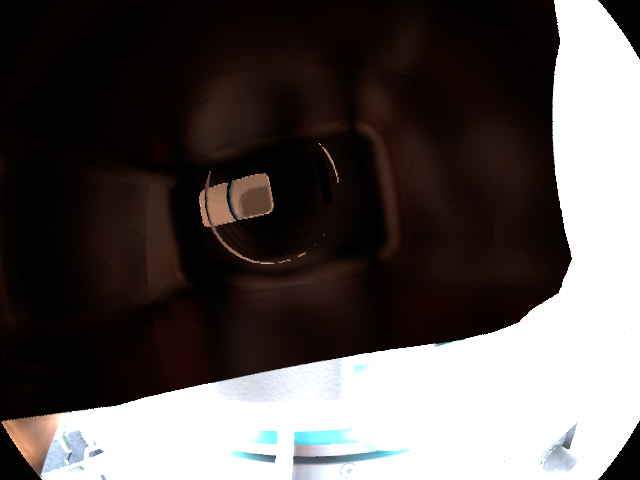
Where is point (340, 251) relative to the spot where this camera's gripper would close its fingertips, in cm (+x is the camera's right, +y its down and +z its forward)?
(1.1, 0.2, -9.8)

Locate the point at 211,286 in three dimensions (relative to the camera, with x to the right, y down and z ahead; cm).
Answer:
(-3.3, 1.4, 6.0)

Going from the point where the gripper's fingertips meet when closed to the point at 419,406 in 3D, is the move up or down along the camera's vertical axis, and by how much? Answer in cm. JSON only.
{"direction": "down", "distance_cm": 4.1}

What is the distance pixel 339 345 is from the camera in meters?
0.020

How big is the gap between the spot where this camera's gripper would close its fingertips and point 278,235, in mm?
97

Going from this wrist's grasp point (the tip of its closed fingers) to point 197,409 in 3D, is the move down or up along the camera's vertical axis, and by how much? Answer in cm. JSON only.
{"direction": "down", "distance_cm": 5.1}

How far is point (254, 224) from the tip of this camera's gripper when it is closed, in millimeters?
97

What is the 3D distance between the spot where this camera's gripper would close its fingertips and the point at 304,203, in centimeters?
9.8

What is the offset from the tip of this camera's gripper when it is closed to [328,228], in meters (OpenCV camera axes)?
(0.008, -0.004, -0.097)

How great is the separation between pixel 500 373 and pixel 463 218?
0.836 feet

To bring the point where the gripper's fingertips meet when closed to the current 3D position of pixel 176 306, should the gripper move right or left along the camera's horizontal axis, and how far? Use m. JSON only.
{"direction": "left", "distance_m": 0.030}

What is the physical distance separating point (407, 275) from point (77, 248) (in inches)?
2.65

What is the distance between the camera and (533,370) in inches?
5.60

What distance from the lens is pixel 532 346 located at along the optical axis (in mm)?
143

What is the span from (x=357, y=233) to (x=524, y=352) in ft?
0.903

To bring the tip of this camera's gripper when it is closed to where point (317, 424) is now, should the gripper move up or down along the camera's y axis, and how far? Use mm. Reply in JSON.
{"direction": "down", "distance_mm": 36}

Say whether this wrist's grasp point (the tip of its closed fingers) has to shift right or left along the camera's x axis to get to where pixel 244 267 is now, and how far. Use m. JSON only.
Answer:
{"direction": "left", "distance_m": 0.017}

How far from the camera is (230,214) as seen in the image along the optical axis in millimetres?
62

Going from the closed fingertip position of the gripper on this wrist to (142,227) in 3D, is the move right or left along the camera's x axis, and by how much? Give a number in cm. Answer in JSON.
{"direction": "left", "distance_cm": 4.3}

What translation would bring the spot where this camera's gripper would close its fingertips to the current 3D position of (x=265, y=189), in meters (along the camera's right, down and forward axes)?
(-0.010, -0.016, -0.098)
